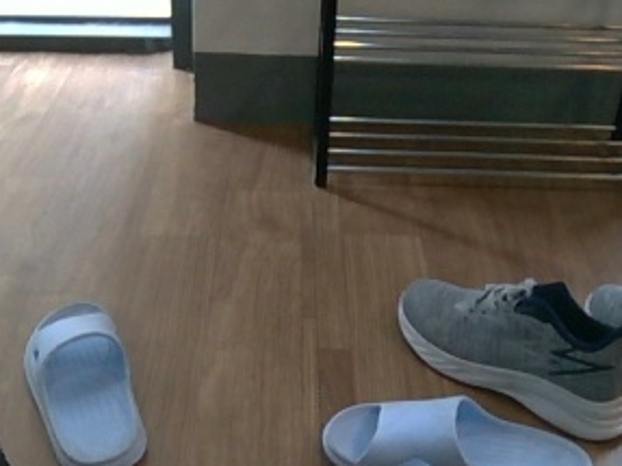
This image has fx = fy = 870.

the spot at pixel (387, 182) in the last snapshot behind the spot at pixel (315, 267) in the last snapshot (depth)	21.1 cm
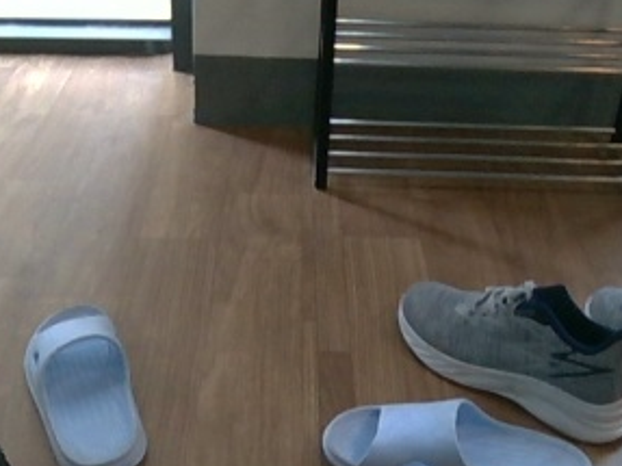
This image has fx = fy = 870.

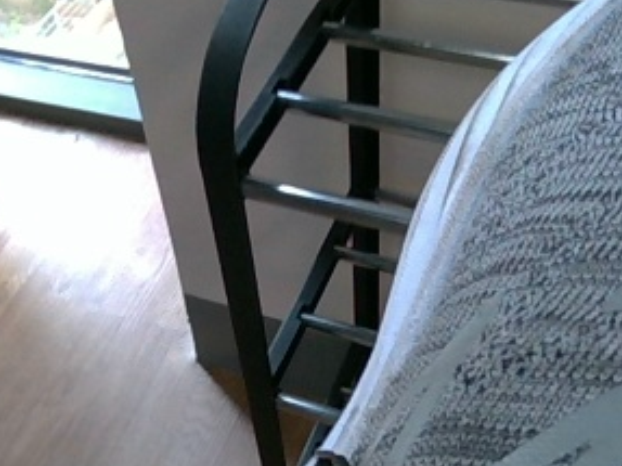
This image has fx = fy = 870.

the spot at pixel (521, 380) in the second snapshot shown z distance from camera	83.1 cm
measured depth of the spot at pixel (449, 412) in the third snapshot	9.0 cm
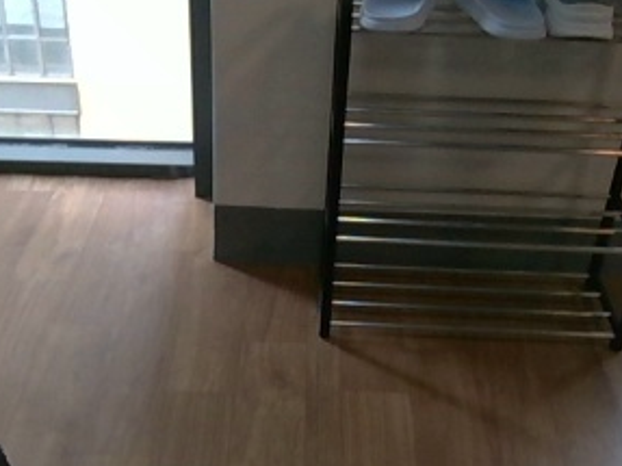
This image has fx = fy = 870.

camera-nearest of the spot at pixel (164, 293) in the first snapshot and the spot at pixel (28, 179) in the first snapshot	The spot at pixel (164, 293) in the first snapshot
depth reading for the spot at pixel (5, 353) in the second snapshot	88.0 cm
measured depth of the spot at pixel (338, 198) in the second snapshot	120.7 cm
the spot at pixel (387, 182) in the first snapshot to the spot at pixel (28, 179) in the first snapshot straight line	51.5 cm
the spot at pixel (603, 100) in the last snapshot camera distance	133.9 cm
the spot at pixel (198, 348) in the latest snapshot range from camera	124.4 cm
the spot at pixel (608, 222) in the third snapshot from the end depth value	117.5 cm
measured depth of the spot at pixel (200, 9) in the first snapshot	138.2 cm
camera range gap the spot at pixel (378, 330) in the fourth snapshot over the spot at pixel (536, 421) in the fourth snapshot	17.2 cm
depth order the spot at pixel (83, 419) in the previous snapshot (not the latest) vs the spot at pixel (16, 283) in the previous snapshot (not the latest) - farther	The spot at pixel (16, 283) in the previous snapshot (not the latest)
